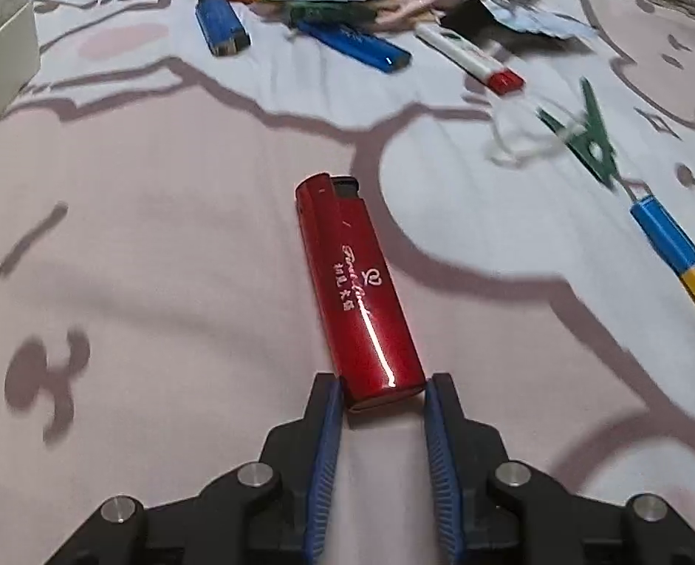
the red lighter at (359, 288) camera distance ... 12.4 centimetres
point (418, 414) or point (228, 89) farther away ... Point (228, 89)
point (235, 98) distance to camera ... 18.9 centimetres
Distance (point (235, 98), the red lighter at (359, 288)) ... 11.9 centimetres
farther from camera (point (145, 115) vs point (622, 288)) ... Point (145, 115)
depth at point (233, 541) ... 6.2 centimetres
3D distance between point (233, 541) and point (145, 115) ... 17.8 centimetres
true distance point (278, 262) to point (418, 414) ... 6.1 centimetres
